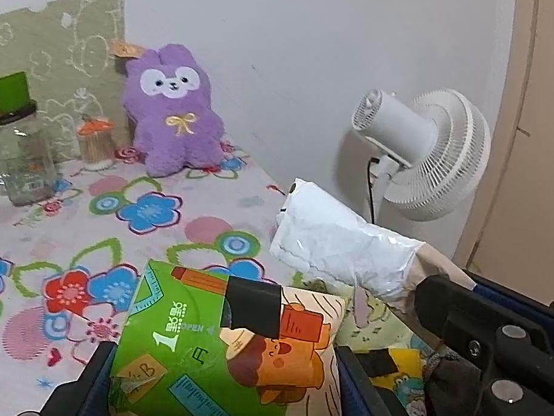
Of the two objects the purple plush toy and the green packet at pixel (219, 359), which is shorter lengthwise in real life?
the green packet
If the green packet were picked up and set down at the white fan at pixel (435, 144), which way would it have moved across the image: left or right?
right
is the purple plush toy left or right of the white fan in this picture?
left
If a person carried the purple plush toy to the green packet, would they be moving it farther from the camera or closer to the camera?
closer
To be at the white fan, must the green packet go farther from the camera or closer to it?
farther
